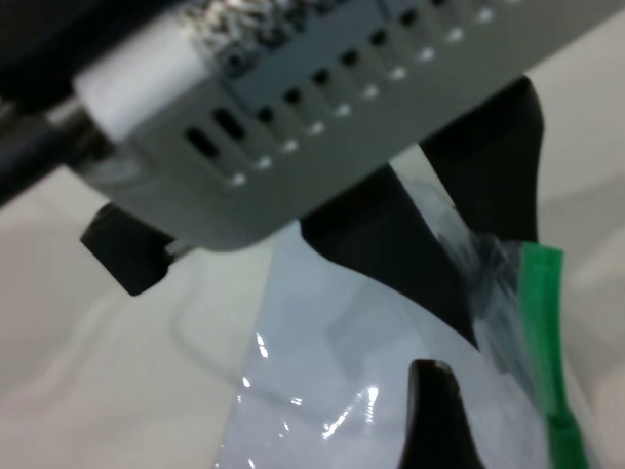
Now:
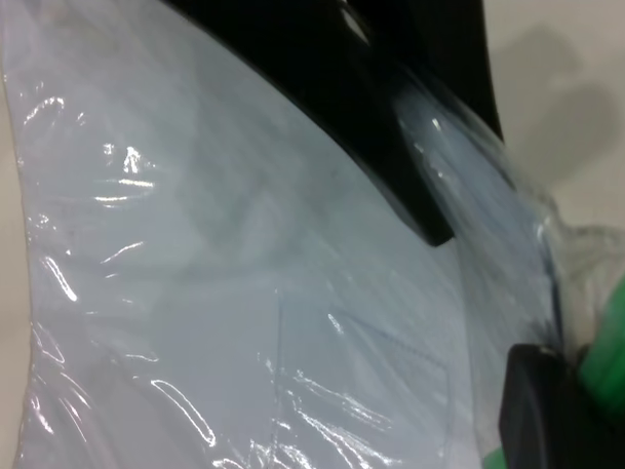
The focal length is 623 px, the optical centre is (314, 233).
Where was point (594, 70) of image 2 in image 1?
out of view
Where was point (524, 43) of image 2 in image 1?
[614, 198]
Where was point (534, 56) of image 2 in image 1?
[623, 210]
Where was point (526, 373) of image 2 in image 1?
on the gripper
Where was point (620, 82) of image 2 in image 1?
out of view
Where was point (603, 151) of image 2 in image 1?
out of view
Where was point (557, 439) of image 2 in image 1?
on the gripper
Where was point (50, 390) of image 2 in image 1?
out of view
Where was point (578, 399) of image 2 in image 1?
on the gripper
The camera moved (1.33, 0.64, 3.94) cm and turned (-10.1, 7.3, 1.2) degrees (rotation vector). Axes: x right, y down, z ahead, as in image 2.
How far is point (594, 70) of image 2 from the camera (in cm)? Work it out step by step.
In image 1: out of view, so can't triangulate
Depth ≈ 23.8 cm
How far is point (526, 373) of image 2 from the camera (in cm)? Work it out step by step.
In image 1: it moves with the camera, so can't triangulate
Depth ≈ 12.1 cm
